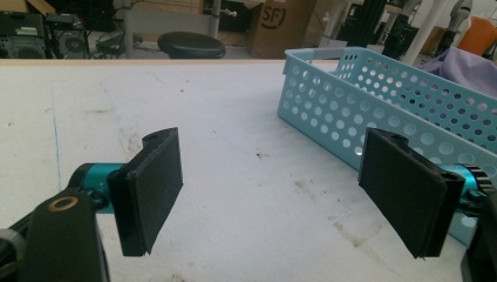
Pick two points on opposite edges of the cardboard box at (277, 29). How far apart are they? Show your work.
True size ~ 56.9 cm
Endpoints: (250, 29), (306, 29)
Apparent size = 306 - 250 = 56 px
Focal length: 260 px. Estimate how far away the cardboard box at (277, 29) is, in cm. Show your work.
Depth = focal length * true size / apparent size = 260 * 56.9 / 56 = 264.2 cm
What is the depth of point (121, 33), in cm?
221.7
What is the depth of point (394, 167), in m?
0.08
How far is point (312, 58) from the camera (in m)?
0.34
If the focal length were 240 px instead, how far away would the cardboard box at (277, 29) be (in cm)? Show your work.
Depth = focal length * true size / apparent size = 240 * 56.9 / 56 = 243.9 cm
